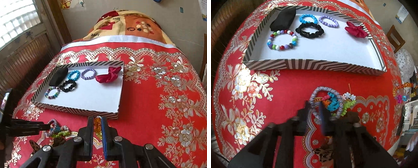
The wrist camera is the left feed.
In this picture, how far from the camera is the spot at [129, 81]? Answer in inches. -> Somewhere near 13.3 in.
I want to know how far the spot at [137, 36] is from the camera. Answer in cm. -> The depth is 46.4 cm.
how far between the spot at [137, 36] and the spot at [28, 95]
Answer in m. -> Just about 0.638 m.
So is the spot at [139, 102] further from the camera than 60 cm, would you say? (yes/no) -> No
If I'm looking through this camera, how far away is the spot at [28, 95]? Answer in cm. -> Its depth is about 39.9 cm.
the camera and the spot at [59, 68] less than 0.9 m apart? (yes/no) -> Yes
